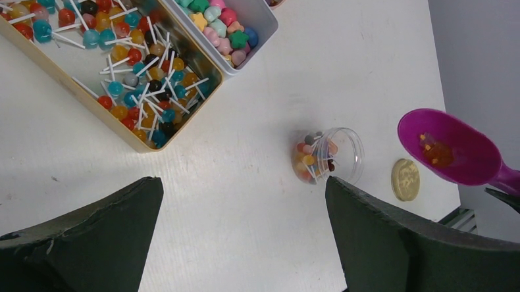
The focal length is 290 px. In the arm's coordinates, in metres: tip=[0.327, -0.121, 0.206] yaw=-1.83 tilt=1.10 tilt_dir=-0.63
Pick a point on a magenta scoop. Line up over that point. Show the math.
Magenta scoop: at (478, 168)
Going straight down, the gripper lands at: (141, 178)
Gap right in the image ~ 0.284 m
Gap up in the image ~ 0.012 m
Image right, in the arm's axes = (cos(yaw), sin(yaw)) = (cos(-1.83), sin(-1.83)) = (-0.256, -0.967)
Image up, in the arm's axes = (-sin(yaw), cos(yaw)) = (0.967, -0.256)
Move = gap right * image right + gap up * image up = 0.284 * (-0.256, -0.967) + 0.012 * (0.967, -0.256) = (-0.061, -0.278) m
Goal = tip + move = (0.327, -0.121) + (-0.061, -0.278) = (0.266, -0.399) m
Distance to move = sqrt((-0.061)**2 + (-0.278)**2) = 0.285 m
Lined up already (within 0.02 m)? 0.285 >= 0.02, so no
